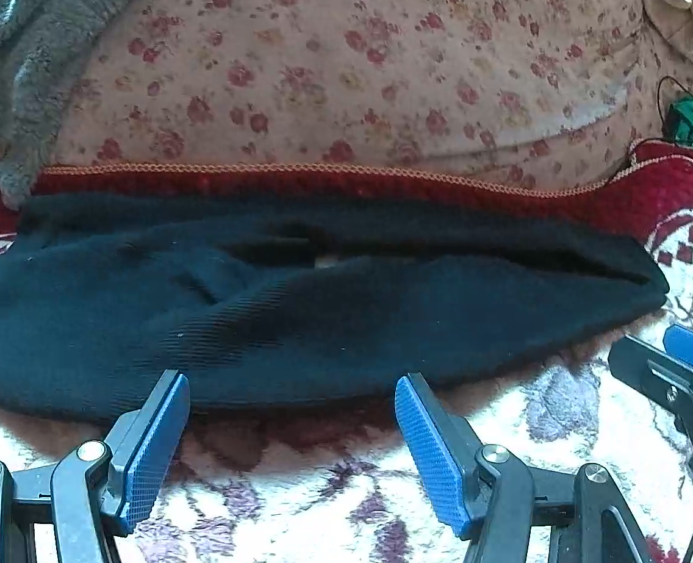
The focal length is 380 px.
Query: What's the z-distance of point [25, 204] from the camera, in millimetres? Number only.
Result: 250
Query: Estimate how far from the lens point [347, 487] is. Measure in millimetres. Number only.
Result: 148
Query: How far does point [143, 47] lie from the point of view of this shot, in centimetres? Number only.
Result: 33
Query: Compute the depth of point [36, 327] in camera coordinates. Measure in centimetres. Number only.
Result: 16
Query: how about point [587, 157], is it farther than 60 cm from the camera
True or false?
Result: False.
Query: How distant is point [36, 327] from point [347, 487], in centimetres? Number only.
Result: 19
